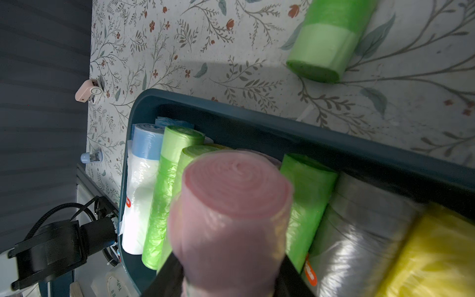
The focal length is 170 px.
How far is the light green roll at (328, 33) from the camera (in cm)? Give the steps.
Physical size: about 4.1 cm
Edges: (303, 22), (356, 46)
Size in the image = sqrt((356 - 303)^2 + (46 - 22)^2) = 58 px
Depth = focal length * physical size / size in the image = 170 * 4.1 / 58 = 12.0 cm
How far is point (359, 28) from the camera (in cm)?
11.5
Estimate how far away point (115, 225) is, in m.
0.38
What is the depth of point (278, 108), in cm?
17.8
